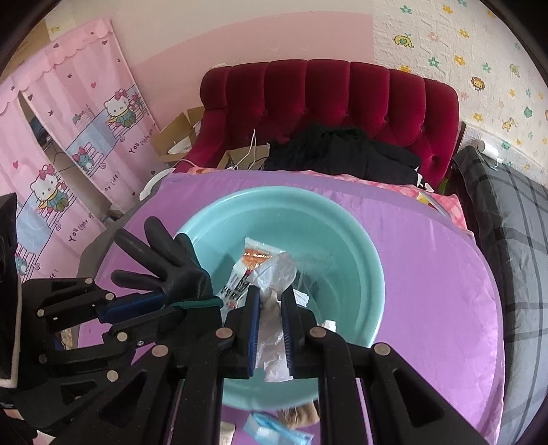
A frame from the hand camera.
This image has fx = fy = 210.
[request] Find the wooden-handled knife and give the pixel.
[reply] not in frame
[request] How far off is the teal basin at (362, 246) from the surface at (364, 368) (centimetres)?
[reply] 17.8 cm
